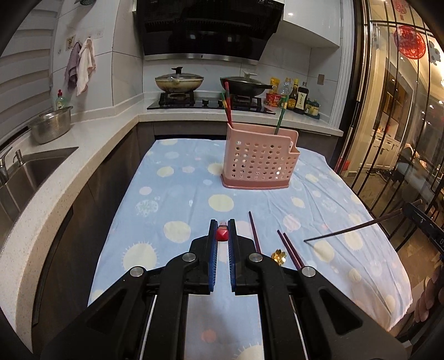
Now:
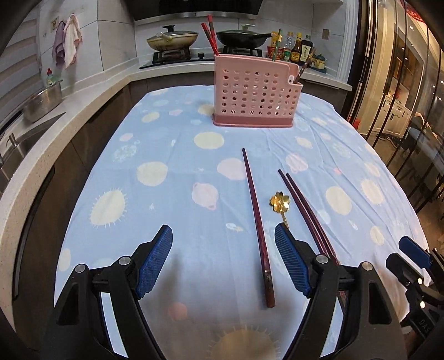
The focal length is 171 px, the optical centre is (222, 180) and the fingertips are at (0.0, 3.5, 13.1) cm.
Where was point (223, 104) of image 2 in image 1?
[233, 170]
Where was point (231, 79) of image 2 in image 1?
[242, 150]
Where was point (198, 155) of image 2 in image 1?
[213, 217]
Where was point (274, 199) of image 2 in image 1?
[274, 255]
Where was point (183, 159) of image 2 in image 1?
[201, 220]
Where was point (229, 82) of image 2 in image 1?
[240, 152]
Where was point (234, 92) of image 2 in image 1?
[243, 161]
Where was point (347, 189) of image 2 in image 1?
[331, 241]
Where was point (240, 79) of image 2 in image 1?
[249, 150]
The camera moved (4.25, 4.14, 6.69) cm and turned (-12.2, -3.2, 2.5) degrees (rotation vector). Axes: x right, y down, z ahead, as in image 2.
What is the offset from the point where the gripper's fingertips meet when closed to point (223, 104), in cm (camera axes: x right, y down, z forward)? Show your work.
Same point in image 1: (233, 170)
Lens distortion: too large to triangulate
Depth ≈ 31.5 cm
Right of the camera ≈ 0.2 cm
Down from the camera ≈ -14.9 cm
From the fingertips = (right, down, depth) - fingertips = (0.2, -14.9, 31.5) - (0.0, 3.5, 13.1) = (0.2, -18.4, 18.4) cm
Between the fingers? no
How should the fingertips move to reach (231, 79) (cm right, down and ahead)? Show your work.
Same point in image 1: (242, 150)
Lens distortion: too large to triangulate
Depth ≈ 27.2 cm
Right of the camera ≈ 1.6 cm
Down from the camera ≈ -18.2 cm
From the fingertips = (right, down, depth) - fingertips = (1.6, -18.2, 27.2) - (0.0, 3.5, 13.1) = (1.6, -21.7, 14.1) cm
Between the fingers? no
